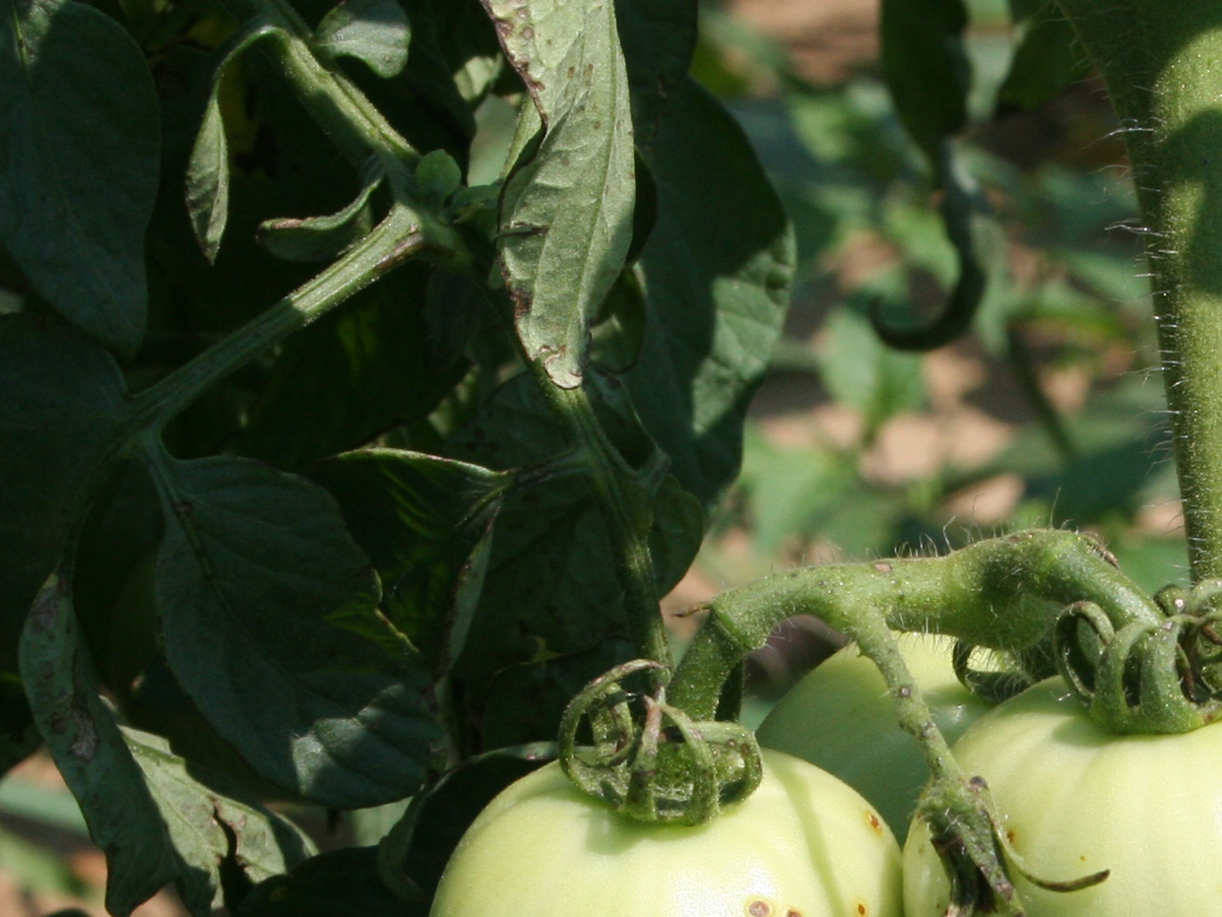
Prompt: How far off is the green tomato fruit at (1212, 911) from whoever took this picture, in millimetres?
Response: 348 millimetres

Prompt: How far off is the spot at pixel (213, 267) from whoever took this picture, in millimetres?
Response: 460 millimetres

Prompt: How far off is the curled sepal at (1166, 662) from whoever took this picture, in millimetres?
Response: 351 millimetres

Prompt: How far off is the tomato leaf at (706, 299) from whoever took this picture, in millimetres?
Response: 478 millimetres

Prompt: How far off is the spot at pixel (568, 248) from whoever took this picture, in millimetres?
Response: 360 millimetres

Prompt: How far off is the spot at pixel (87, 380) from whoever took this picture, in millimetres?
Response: 407 millimetres

